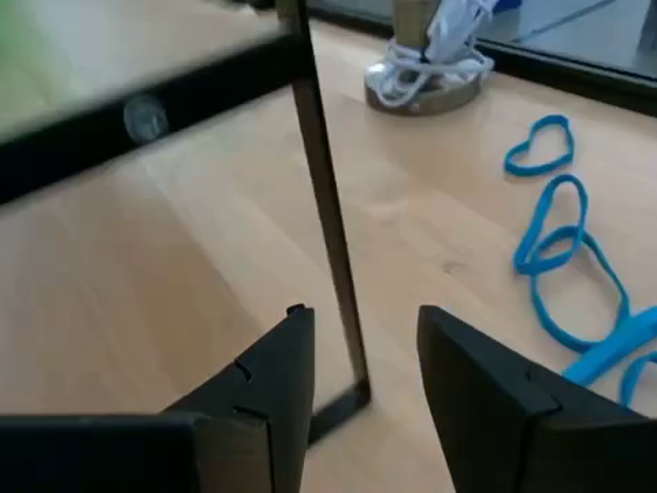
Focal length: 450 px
the table at (362, 370) range from camera	183 millimetres
the spot at pixel (541, 114) camera distance	324 millimetres
range to the spot at pixel (364, 119)	357 millimetres
